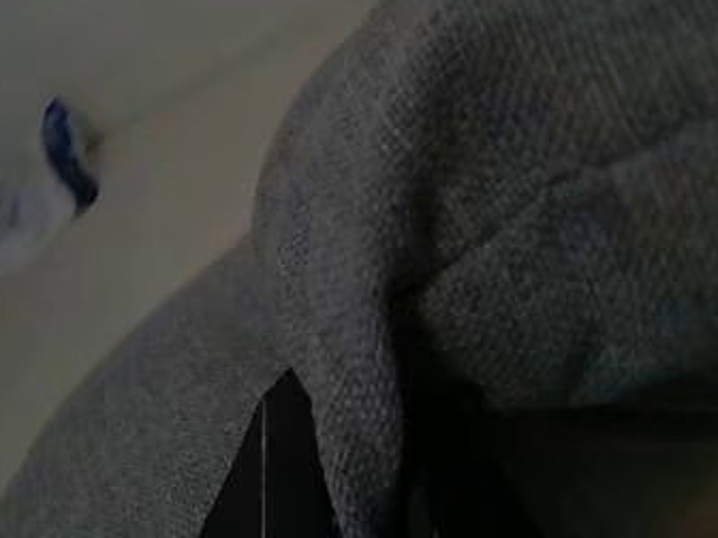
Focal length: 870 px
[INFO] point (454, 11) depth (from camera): 76 millimetres
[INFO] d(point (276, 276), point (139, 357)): 59 millimetres
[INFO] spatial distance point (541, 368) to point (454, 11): 33 millimetres
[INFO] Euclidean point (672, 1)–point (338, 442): 46 millimetres
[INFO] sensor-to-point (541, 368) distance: 82 millimetres
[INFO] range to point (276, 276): 92 millimetres
